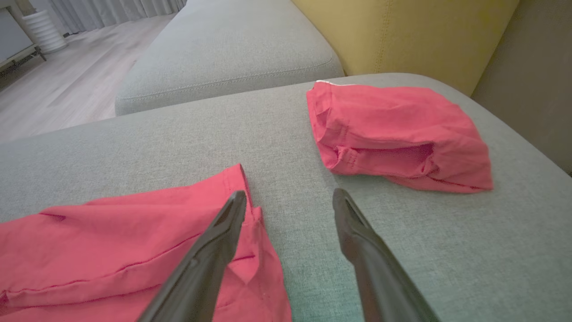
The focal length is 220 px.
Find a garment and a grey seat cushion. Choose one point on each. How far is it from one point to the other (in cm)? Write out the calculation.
Garment: at (394, 133), depth ≈ 17.2 cm
Grey seat cushion: at (481, 245), depth ≈ 15.5 cm
Difference across the image ≈ 10.1 cm
Depth difference = 17.2 - 15.5 = 1.7 cm
Distance = √(difference across the image² + depth difference²) = √(10.1² + 1.7²) = 10.2 cm
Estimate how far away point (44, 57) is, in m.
2.05
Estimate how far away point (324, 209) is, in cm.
18.1
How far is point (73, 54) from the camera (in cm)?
205.5
